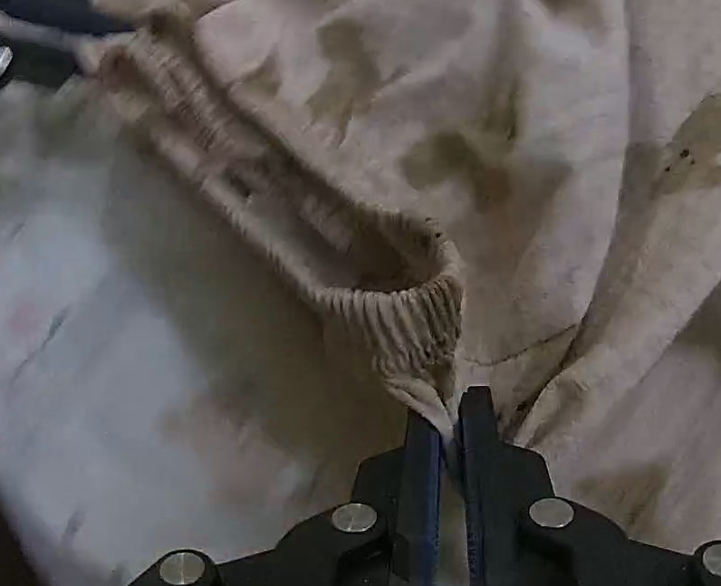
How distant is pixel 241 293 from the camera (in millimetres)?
189

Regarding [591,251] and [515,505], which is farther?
[591,251]

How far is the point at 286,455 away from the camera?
17.1 cm

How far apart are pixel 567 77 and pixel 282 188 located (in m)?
0.084

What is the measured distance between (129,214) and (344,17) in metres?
0.115

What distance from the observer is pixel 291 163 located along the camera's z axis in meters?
0.154

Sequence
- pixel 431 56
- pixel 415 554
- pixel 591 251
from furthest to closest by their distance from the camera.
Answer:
pixel 431 56 → pixel 591 251 → pixel 415 554

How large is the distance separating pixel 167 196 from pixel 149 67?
5.4cm

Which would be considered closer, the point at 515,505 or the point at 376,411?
the point at 515,505

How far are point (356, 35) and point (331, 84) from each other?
1.8 centimetres

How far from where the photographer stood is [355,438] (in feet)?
0.544

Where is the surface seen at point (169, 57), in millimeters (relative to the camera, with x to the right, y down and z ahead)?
(-67, -78, 171)

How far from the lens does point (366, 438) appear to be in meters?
0.165

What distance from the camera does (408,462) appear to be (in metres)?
0.097

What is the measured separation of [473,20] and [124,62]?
12.3cm

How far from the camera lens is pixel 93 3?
172 millimetres

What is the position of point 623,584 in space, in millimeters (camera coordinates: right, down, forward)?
(33, 39, 60)

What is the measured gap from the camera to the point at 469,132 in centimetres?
14.3

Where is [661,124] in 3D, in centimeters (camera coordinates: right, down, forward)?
(8.2, -4.6, 13.2)

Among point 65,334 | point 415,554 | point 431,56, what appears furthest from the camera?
point 65,334

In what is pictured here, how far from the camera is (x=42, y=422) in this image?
0.204 meters

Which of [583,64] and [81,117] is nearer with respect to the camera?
[583,64]

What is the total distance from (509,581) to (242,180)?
0.131m
